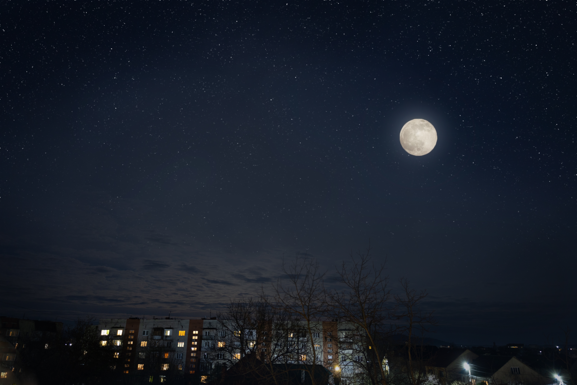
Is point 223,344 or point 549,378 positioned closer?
point 223,344

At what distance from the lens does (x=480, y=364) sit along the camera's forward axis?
6309 cm

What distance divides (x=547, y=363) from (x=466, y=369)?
17.2 metres

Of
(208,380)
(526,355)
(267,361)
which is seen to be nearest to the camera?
(267,361)

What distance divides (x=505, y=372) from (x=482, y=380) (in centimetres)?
1019

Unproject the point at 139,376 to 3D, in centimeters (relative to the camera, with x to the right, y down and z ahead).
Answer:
(-2971, 3666, 6391)

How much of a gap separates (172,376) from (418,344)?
69.2 meters

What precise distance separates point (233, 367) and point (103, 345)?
37004 millimetres

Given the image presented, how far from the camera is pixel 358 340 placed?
344 inches

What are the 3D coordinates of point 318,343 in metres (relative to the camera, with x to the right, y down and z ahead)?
(0.69, 3.45, 7.32)

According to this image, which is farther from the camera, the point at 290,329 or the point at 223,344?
the point at 223,344

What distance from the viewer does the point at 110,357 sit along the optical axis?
136 ft

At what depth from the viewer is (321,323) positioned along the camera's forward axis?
9703mm

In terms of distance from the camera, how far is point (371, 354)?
7.38m

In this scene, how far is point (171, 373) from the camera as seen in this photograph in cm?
6719

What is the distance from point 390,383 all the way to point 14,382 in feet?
146

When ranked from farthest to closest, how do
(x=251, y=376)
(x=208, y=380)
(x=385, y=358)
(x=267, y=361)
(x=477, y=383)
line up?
(x=477, y=383) > (x=208, y=380) > (x=251, y=376) > (x=385, y=358) > (x=267, y=361)

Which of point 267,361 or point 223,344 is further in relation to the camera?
point 223,344

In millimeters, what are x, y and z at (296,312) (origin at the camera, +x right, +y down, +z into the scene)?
(164, 2435, 6508)

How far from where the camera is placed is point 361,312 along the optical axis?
6469mm

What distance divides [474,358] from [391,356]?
3124 inches

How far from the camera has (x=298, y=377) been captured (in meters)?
21.6

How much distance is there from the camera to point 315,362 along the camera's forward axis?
679cm
